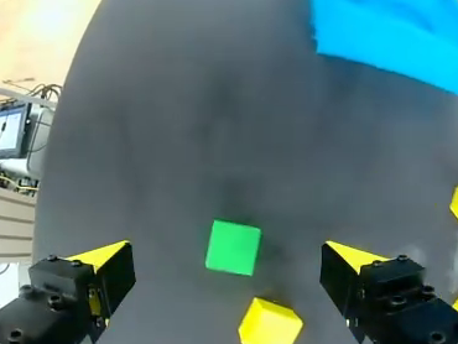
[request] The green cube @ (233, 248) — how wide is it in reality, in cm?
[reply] 3.0
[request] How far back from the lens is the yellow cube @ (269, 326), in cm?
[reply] 13.6
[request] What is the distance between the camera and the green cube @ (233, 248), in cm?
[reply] 15.0
